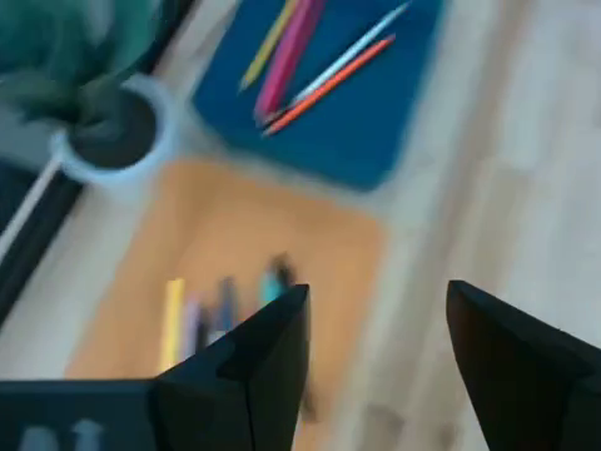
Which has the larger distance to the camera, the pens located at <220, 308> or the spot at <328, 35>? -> the spot at <328, 35>
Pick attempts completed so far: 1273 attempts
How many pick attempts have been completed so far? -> 1273 attempts have been completed so far.
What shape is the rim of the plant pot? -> Round
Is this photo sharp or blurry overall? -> Blurry overall
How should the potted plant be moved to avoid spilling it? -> Keep the pot upright
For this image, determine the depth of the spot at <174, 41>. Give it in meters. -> 0.446 meters
